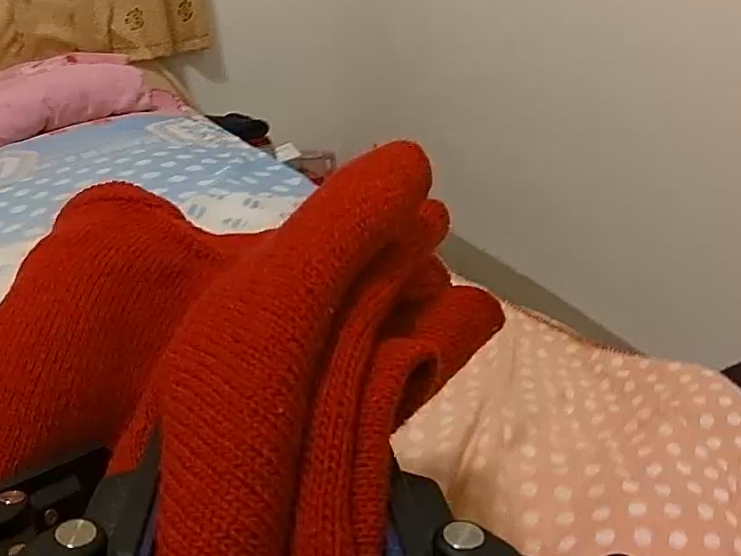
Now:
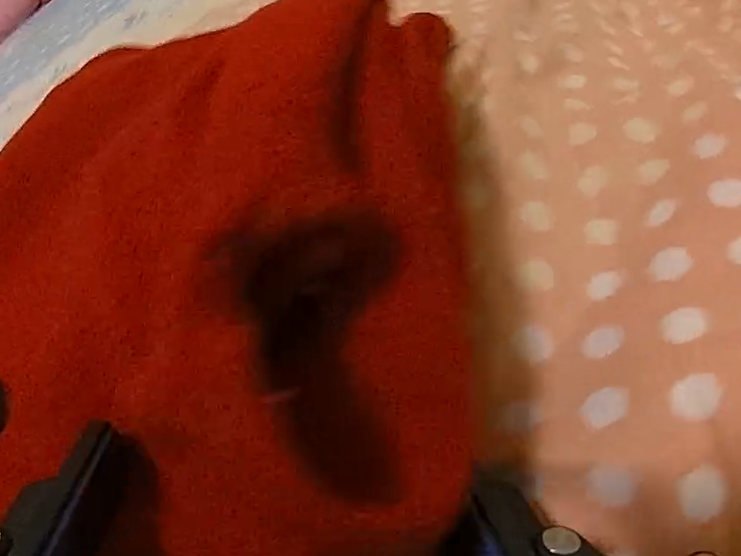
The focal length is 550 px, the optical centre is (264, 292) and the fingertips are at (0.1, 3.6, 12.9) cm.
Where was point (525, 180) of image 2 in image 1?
[494, 513]
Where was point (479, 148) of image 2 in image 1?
[473, 491]
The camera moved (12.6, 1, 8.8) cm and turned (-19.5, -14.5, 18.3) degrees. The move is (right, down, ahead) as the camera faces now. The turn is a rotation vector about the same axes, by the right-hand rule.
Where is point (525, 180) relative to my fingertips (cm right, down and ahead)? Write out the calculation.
Match in image 1: (494, 513)
Lens distortion: too large to triangulate
Depth ≈ 14.2 cm
Right of the camera ≈ 7.4 cm
Down from the camera ≈ -3.2 cm
Offset = (right, down, depth) - fingertips = (7.4, -3.2, 14.2) - (0.1, 3.6, 12.9) = (7.3, -6.8, 1.3) cm
If I closed now, would that point be between the fingertips? no
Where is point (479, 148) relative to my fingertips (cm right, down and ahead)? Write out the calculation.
Match in image 1: (473, 491)
Lens distortion: too large to triangulate
Depth ≈ 15.8 cm
Right of the camera ≈ 6.7 cm
Down from the camera ≈ -4.5 cm
Offset = (right, down, depth) - fingertips = (6.7, -4.5, 15.8) - (0.1, 3.6, 12.9) = (6.6, -8.1, 2.9) cm
If I closed now, would that point be between the fingertips? no
